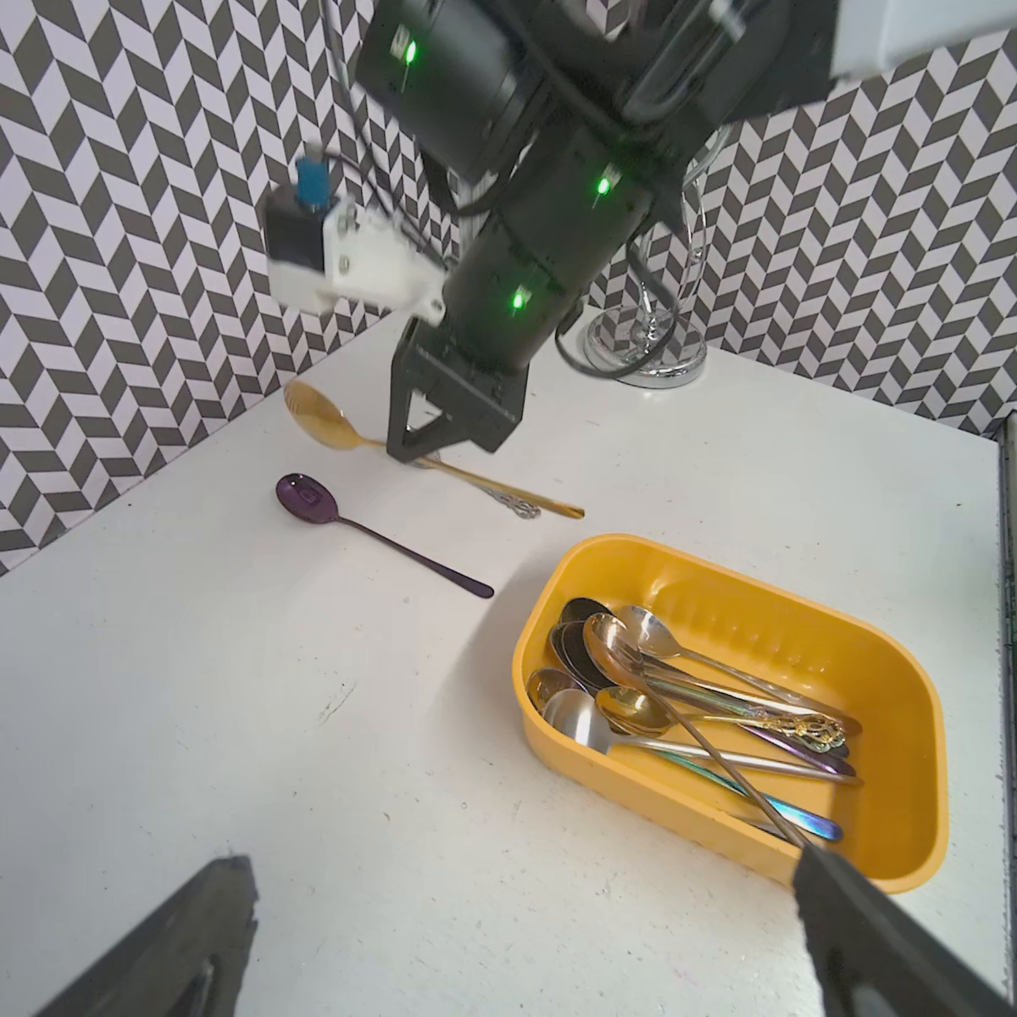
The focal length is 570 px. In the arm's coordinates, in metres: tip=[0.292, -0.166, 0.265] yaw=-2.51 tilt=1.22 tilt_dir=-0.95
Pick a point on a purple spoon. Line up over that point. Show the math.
Purple spoon: pixel (308, 501)
Spot straight below the gripper: below the image
Offset right in the image ≈ -0.146 m
Offset up in the image ≈ 0.331 m
Image right, in the arm's axes = (cos(yaw), sin(yaw)) = (cos(-2.51), sin(-2.51)) = (-0.807, -0.590)
Image up, in the arm's axes = (-sin(yaw), cos(yaw)) = (0.590, -0.807)
Move = offset right × image right + offset up × image up = -0.146 × (-0.807, -0.590) + 0.331 × (0.590, -0.807) = (0.313, -0.181) m
New position = tip + move = (0.292, -0.166) + (0.313, -0.181) = (0.605, -0.347) m
Distance to move = √(0.313² + (-0.181)²) = 0.362 m
Already lined up (within 0.02 m)? 0.362 ≥ 0.02, so no
